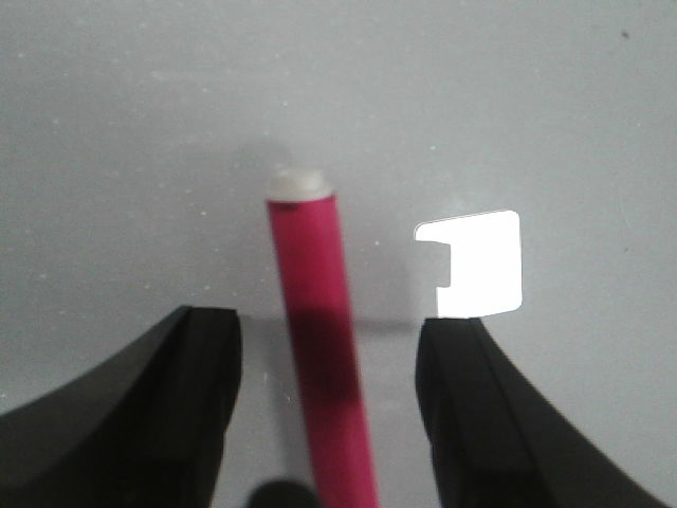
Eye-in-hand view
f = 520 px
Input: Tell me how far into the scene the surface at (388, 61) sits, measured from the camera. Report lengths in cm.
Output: I'd estimate 12.0 cm.
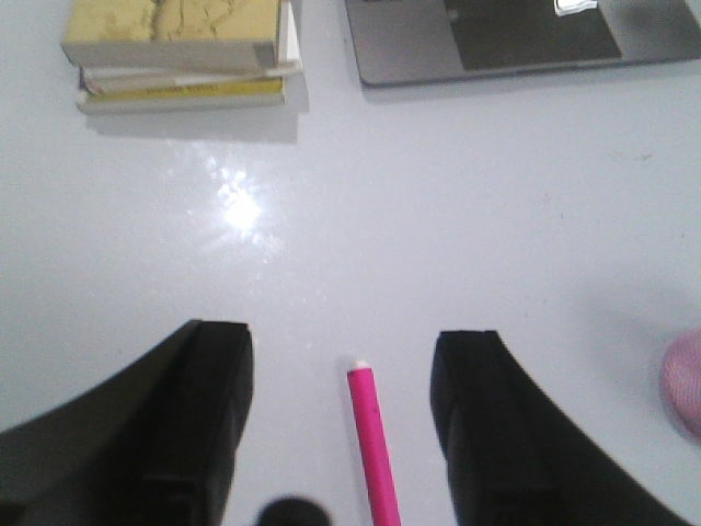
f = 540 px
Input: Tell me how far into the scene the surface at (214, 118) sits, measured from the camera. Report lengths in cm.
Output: I'd estimate 41.3 cm.
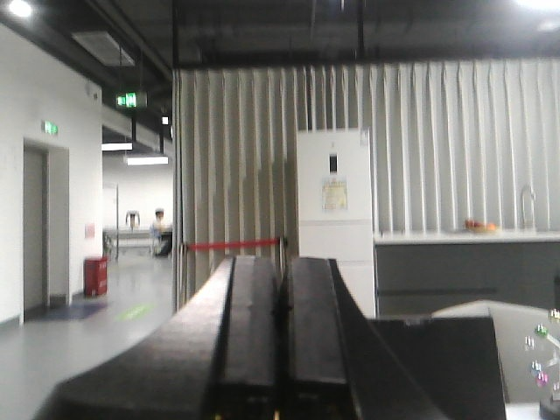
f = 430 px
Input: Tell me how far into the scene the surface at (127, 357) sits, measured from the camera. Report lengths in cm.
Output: I'd estimate 7.3 cm.
